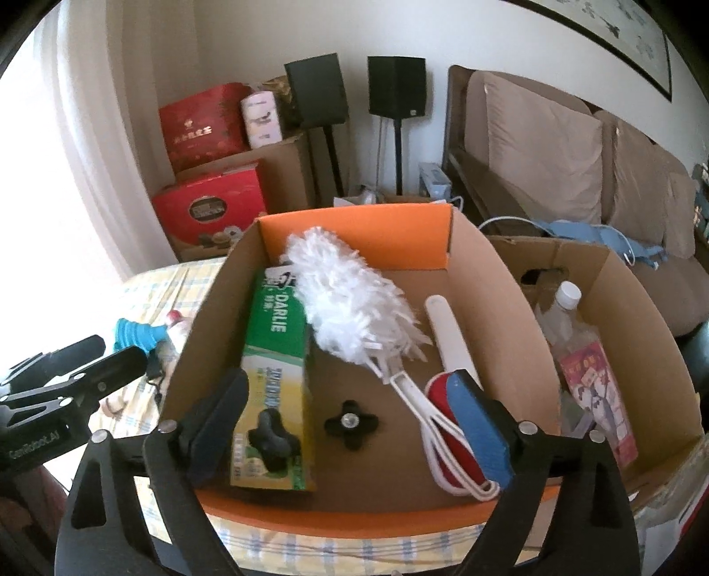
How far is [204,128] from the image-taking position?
54.6 cm

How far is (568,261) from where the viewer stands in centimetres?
30.1

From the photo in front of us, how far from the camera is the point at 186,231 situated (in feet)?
2.18

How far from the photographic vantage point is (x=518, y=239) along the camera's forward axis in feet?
0.96

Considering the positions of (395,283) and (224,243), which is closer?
(395,283)

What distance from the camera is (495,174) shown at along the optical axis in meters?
0.66

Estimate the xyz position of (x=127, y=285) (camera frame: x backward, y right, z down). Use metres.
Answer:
(-0.406, -0.428, -0.018)

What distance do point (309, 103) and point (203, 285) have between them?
592 mm

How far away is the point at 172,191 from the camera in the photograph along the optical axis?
0.57 metres

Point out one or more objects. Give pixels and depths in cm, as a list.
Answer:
- black knob (351,423): 20.0 cm

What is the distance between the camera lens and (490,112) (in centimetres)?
63.3

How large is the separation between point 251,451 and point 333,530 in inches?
3.36

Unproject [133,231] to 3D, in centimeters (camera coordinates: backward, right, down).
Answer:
(-48.2, -49.7, -14.6)

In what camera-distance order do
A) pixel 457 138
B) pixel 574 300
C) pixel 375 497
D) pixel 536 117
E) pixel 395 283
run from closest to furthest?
pixel 375 497 → pixel 574 300 → pixel 395 283 → pixel 536 117 → pixel 457 138

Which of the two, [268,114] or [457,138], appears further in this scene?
[457,138]

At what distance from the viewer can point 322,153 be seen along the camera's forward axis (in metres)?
0.86

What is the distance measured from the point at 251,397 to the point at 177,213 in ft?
2.13

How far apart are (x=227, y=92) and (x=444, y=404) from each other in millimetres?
778
